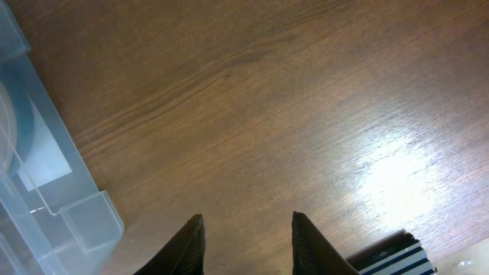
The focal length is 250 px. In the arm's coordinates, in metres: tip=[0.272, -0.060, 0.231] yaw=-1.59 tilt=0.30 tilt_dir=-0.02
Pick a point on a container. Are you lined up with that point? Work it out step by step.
Container: at (62, 225)
Going straight down, the gripper lands at: (243, 139)
Offset right in the image ≈ -0.258 m
Offset up in the image ≈ -0.127 m
Image right, in the arm's axes = (cos(yaw), sin(yaw)) = (cos(-1.59), sin(-1.59)) = (-0.019, -1.000)
Image up, in the arm's axes = (-sin(yaw), cos(yaw)) = (1.000, -0.019)
Move = offset right × image right + offset up × image up = -0.258 × (-0.019, -1.000) + (-0.127) × (1.000, -0.019) = (-0.122, 0.260) m
Target = tip + move = (0.272, -0.060) + (-0.122, 0.260) = (0.150, 0.200) m
Distance to move = √((-0.122)² + 0.260²) = 0.287 m
Lined up (within 0.02 m)? 0.287 ≥ 0.02, so no
